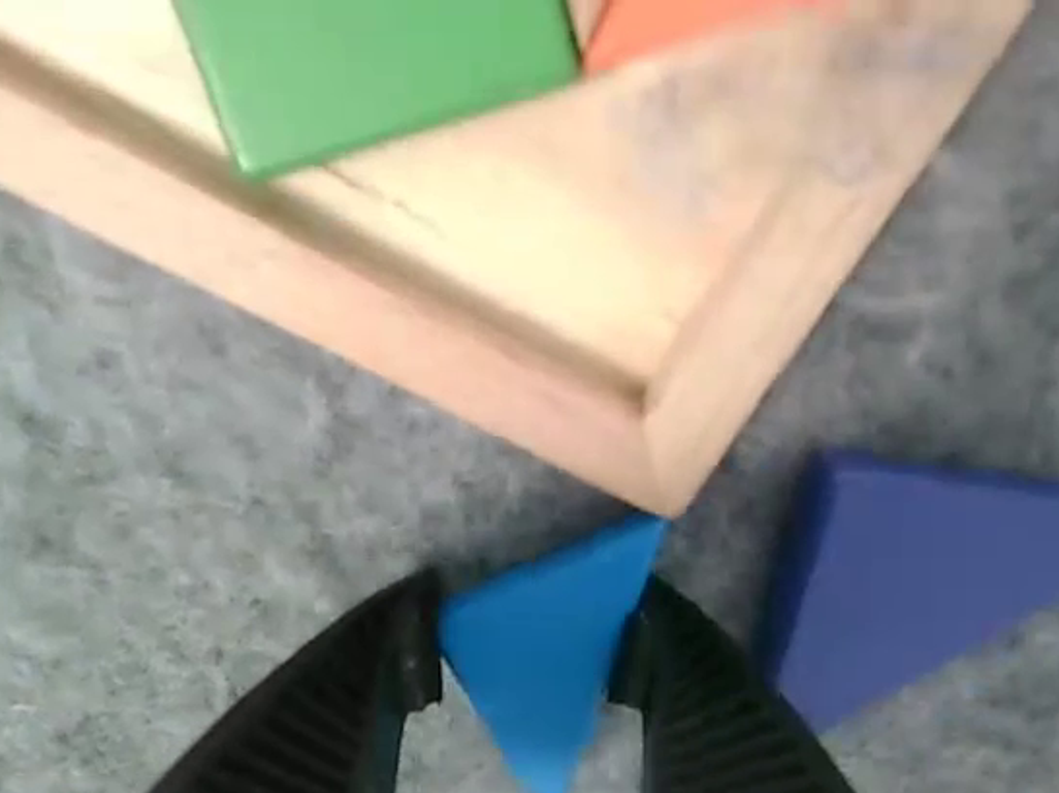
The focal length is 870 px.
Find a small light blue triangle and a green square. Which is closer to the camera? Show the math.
Small light blue triangle: at (542, 650), depth ≈ 11.6 cm
Green square: at (379, 64), depth ≈ 8.6 cm
Comparison: 8.6 < 11.6
Answer: green square
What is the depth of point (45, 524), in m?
0.115
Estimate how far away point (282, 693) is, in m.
0.098
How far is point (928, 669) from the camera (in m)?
0.118
